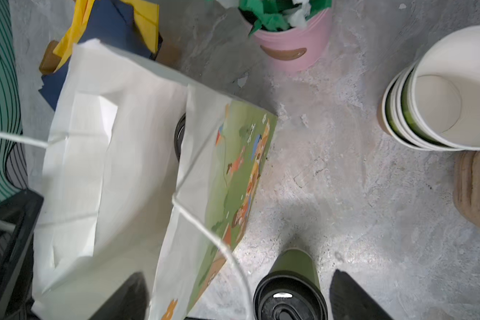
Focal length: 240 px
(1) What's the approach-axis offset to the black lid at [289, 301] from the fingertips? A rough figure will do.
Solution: around 5 inches
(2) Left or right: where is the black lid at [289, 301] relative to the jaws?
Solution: right
